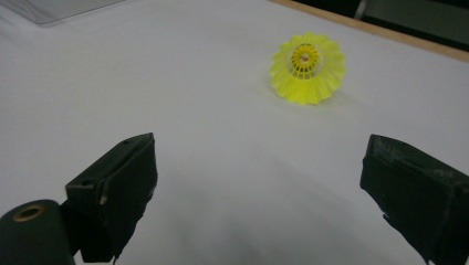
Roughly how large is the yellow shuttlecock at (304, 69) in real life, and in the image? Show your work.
Physical span ≈ 6.4 cm
Edge pixels: (270, 69), (344, 69)
Span in the image = 344 - 270 = 74 px
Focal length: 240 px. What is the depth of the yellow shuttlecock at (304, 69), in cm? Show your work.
Distance from the camera = focal length × physical span / span in the image = 240 × 6.4 / 74 = 20.8 cm
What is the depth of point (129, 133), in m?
0.193
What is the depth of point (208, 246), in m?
0.139
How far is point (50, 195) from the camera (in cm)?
15.2
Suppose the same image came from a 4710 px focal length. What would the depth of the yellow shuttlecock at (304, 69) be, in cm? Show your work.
Distance from the camera = focal length × physical span / span in the image = 4710 × 6.4 / 74 = 407.4 cm
